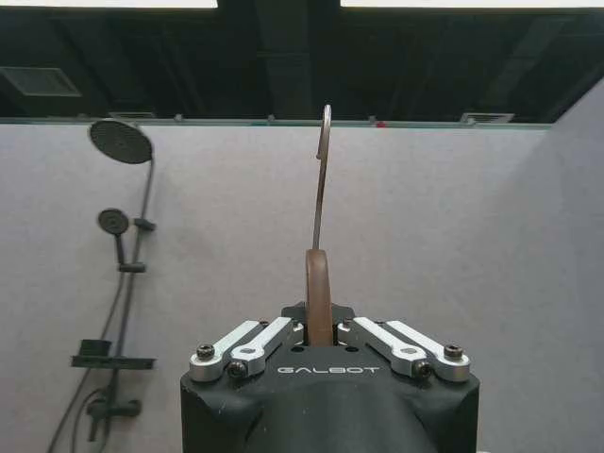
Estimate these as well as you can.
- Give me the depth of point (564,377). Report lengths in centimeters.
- 137 cm
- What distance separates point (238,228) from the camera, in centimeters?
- 160 cm
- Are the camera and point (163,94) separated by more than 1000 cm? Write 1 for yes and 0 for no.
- 0
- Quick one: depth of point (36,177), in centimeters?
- 171 cm
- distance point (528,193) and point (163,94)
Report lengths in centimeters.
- 427 cm
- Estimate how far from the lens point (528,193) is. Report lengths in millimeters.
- 1610 mm
